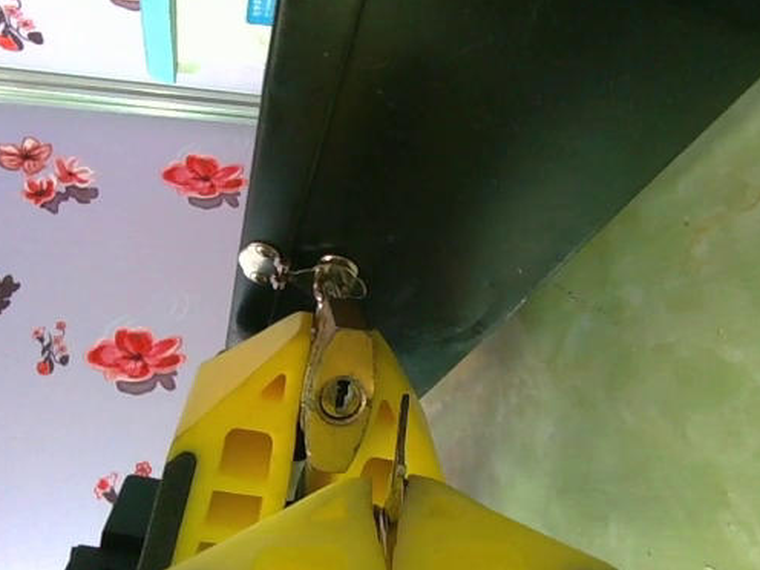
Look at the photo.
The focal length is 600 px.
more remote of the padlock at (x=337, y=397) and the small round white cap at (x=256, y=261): small round white cap
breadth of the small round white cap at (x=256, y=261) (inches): 0.6
